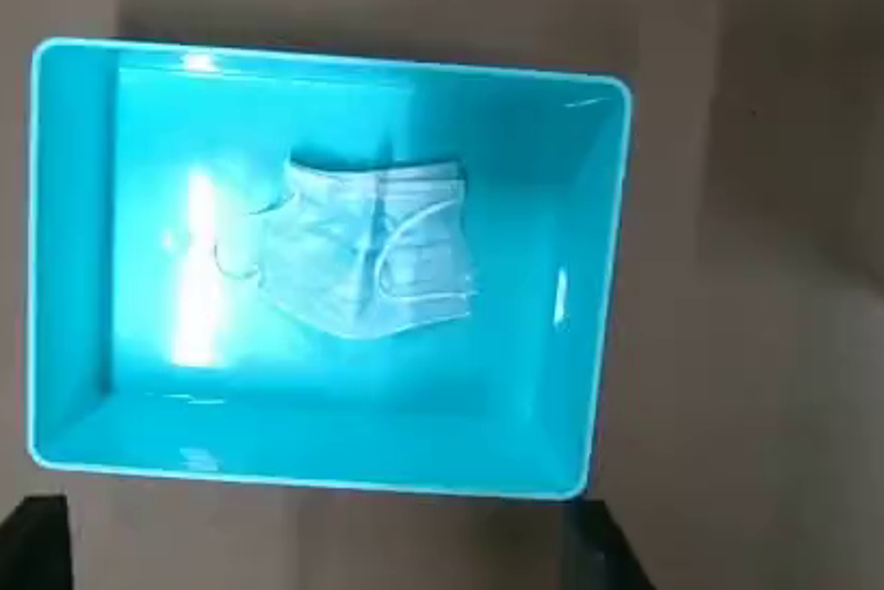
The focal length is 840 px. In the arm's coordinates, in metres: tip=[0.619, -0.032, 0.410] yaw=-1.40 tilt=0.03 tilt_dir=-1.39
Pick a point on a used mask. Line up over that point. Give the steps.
Used mask: pixel (365, 250)
Going straight down, the gripper lands at: (343, 240)
Gap right in the picture ≈ 0.014 m
Gap up in the picture ≈ -0.006 m
Picture right, in the arm's axes = (cos(yaw), sin(yaw)) = (cos(-1.40), sin(-1.40)) = (0.170, -0.985)
Picture up, in the arm's axes = (-sin(yaw), cos(yaw)) = (0.985, 0.170)
Move = gap right × picture right + gap up × picture up = 0.014 × (0.170, -0.985) + (-0.006) × (0.985, 0.170) = (-0.004, -0.015) m
New position = tip + move = (0.619, -0.032) + (-0.004, -0.015) = (0.615, -0.047) m
Length of the move = √((-0.004)² + (-0.015)²) = 0.016 m
Already lined up (within 0.02 m)? 0.016 < 0.02, so yes
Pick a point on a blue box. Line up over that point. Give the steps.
Blue box: pixel (167, 369)
Going straight down, the gripper lands at: (343, 240)
Gap right in the picture ≈ -0.121 m
Gap up in the picture ≈ -0.089 m
Picture right, in the arm's axes = (cos(yaw), sin(yaw)) = (cos(-1.40), sin(-1.40)) = (0.170, -0.985)
Picture up, in the arm's axes = (-sin(yaw), cos(yaw)) = (0.985, 0.170)
Move = gap right × picture right + gap up × picture up = -0.121 × (0.170, -0.985) + (-0.089) × (0.985, 0.170) = (-0.108, 0.104) m
New position = tip + move = (0.619, -0.032) + (-0.108, 0.104) = (0.511, 0.072) m
Length of the move = √((-0.108)² + 0.104²) = 0.150 m
Already lined up (within 0.02 m)? 0.150 ≥ 0.02, so no
